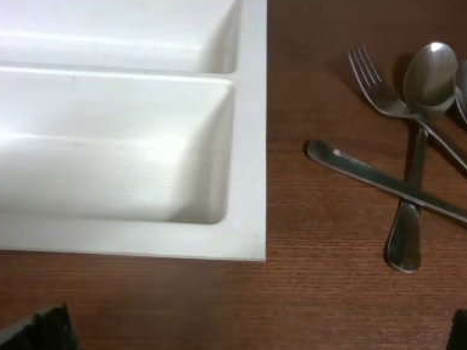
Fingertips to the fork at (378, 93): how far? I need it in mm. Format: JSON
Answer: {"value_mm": 249}
